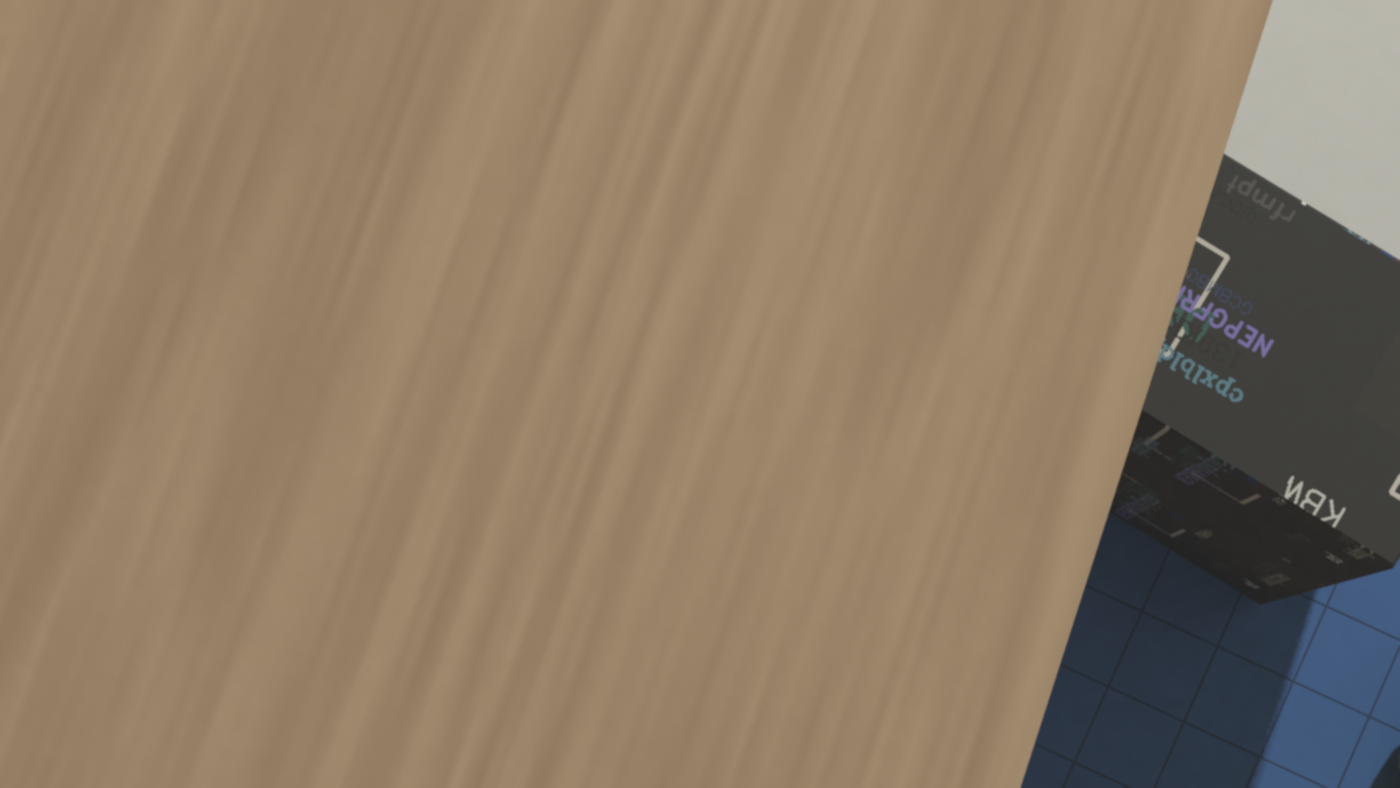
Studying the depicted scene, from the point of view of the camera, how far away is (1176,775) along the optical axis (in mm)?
839

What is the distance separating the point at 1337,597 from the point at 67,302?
1.875ft

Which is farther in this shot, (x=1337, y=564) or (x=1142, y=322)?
(x=1337, y=564)

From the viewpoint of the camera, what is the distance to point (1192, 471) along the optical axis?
0.71m

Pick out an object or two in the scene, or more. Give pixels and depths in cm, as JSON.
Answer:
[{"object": "box", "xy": [1273, 401], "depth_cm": 68.6}]

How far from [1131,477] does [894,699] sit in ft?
1.49

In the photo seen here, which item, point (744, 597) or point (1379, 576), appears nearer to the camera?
point (744, 597)

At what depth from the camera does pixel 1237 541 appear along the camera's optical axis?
76.9cm

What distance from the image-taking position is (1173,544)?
83.4 cm

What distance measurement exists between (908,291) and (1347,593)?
540 mm

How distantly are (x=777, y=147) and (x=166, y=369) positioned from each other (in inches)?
2.73

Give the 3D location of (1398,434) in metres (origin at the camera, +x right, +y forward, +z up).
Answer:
(0.154, 0.685, -0.009)

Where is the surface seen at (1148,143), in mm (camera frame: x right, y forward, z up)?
(48, 333, 27)

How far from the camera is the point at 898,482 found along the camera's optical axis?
329mm

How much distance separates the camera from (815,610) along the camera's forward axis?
327 millimetres

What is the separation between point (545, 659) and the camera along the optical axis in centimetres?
32.7

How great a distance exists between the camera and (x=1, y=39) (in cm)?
33.4

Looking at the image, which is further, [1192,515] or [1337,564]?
[1192,515]
